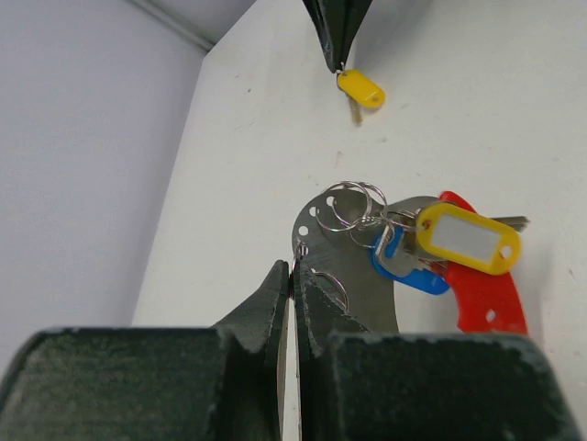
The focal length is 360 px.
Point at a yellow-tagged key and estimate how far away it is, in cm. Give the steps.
Pixel: (470, 239)
Endpoints: (458, 262), (476, 214)
Apparent size = sqrt((476 - 458)^2 + (262 - 214)^2) = 51 px
Physical size: about 2.0 cm
Distance = focal length * physical size / apparent size = 360 * 2.0 / 51 = 14.1 cm
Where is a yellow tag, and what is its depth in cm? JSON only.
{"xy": [355, 84], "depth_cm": 31.0}
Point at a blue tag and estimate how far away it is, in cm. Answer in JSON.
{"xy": [425, 280], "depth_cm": 15.7}
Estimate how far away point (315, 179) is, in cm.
34.6
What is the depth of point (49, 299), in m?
0.573
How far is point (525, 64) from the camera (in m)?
0.218
